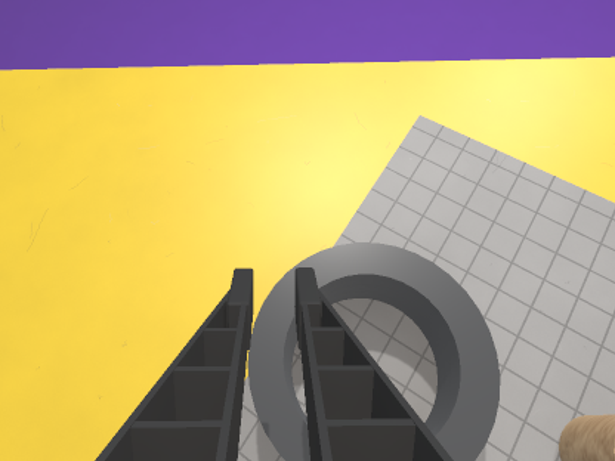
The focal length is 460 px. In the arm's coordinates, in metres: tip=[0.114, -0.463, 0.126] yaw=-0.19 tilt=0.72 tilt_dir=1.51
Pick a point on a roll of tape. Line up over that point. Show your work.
Roll of tape: pixel (416, 299)
Spot straight below the gripper: (297, 341)
Gap right in the picture ≈ 0.060 m
Gap up in the picture ≈ 0.013 m
Picture right, in the arm's axes = (cos(yaw), sin(yaw)) = (cos(-0.19), sin(-0.19)) = (0.982, -0.189)
Picture up, in the arm's axes = (-sin(yaw), cos(yaw)) = (0.189, 0.982)
Move = gap right * picture right + gap up * picture up = 0.060 * (0.982, -0.189) + 0.013 * (0.189, 0.982) = (0.061, 0.001) m
Target = tip + move = (0.114, -0.463) + (0.061, 0.001) = (0.175, -0.462) m
Distance to move = sqrt(0.061^2 + 0.001^2) = 0.061 m
Lined up before moving (within 0.02 m)? 0.061 >= 0.02, so no
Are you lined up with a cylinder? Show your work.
Cylinder: pixel (612, 446)
Spot straight below the gripper: (297, 341)
Gap right in the picture ≈ 0.124 m
Gap up in the picture ≈ -0.050 m
Picture right, in the arm's axes = (cos(yaw), sin(yaw)) = (cos(-0.19), sin(-0.19)) = (0.982, -0.189)
Picture up, in the arm's axes = (-sin(yaw), cos(yaw)) = (0.189, 0.982)
Move = gap right * picture right + gap up * picture up = 0.124 * (0.982, -0.189) + (-0.050) * (0.189, 0.982) = (0.112, -0.073) m
Target = tip + move = (0.114, -0.463) + (0.112, -0.073) = (0.226, -0.536) m
Distance to move = sqrt(0.112^2 + (-0.073)^2) = 0.134 m
Lined up (within 0.02 m)? 0.134 >= 0.02, so no
